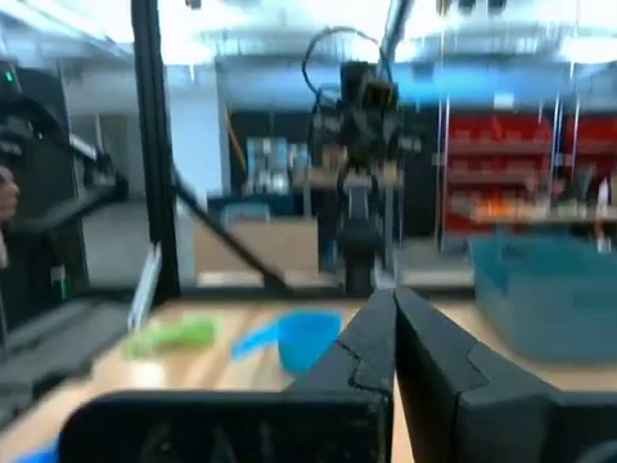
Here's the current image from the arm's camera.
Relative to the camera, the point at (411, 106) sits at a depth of 4.2 m.
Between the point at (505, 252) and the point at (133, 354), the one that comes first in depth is the point at (133, 354).
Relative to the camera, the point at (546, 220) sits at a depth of 2.8 m.
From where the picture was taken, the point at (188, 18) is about 4.5 m away.
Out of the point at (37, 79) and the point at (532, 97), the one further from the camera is the point at (532, 97).
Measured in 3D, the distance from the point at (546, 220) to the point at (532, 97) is 2.1 m.
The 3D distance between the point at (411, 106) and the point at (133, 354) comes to 4.1 m.
